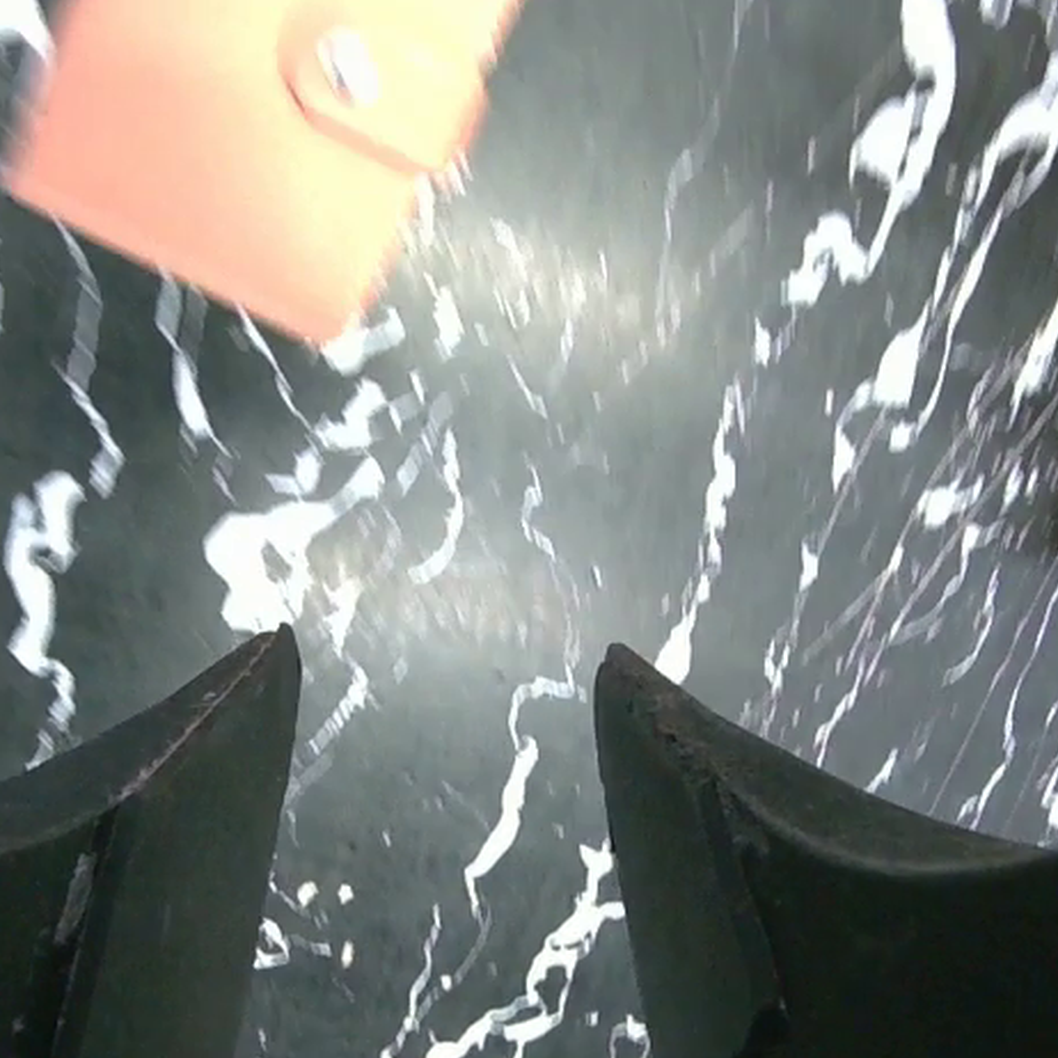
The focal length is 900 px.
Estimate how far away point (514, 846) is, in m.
0.282
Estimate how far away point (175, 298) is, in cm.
20.6
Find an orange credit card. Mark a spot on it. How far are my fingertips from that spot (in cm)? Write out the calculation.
Where the fingertips would meet: at (442, 659), depth ≈ 14.9 cm
Orange credit card: at (243, 138), depth ≈ 18.3 cm
Ahead = object depth − fingertip depth = 18.3 − 14.9 = 3.4 cm
Right of the fingertips ≈ -4.1 cm
Down from the fingertips ≈ -10.2 cm
Distance = √(ahead² + right² + down²) = √(3.4² + (-4.1)² + (-10.2)²) = 11.5 cm
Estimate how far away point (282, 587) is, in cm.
23.5
